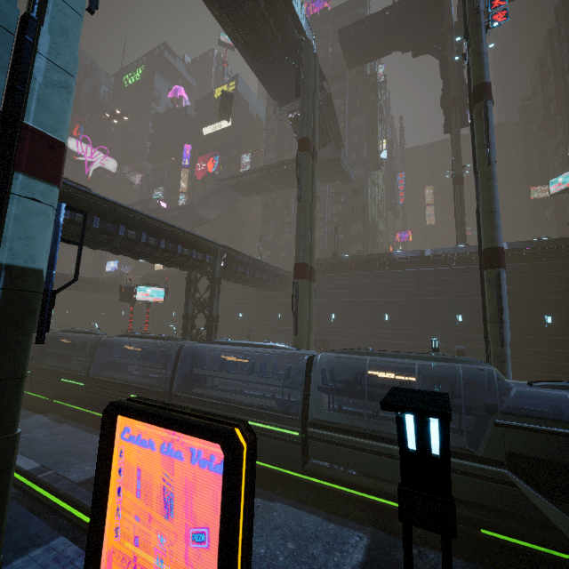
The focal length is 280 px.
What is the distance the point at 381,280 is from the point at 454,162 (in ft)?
48.9

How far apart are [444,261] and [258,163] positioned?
49502mm

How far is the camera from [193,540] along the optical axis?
942cm

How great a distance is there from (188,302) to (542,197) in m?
73.9

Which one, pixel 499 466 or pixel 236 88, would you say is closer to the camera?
pixel 499 466

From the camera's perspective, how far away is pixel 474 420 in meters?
11.7

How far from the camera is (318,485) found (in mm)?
12672

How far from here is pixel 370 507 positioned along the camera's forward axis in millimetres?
11547

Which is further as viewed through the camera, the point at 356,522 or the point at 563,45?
the point at 563,45

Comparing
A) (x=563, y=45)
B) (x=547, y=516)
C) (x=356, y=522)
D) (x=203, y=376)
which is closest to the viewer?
(x=547, y=516)

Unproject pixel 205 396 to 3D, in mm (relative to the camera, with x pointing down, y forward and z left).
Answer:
(7245, 18328, 5069)

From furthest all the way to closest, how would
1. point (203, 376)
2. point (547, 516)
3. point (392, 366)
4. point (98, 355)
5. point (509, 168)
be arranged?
point (509, 168)
point (98, 355)
point (203, 376)
point (392, 366)
point (547, 516)

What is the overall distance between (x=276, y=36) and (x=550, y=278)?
95.2 feet

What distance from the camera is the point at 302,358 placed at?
58.9 ft

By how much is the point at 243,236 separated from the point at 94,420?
1595 inches

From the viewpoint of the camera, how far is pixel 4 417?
5.78 m

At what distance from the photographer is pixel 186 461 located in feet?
48.4

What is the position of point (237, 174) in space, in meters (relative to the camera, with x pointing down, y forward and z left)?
(-15.57, 40.34, 6.62)

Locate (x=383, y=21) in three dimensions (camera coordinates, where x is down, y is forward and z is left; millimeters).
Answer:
(-30416, 32938, -11477)

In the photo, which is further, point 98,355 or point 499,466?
point 98,355

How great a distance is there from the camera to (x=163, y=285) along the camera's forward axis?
44000 millimetres

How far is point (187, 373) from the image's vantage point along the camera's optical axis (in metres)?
16.9

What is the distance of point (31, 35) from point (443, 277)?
1139 inches
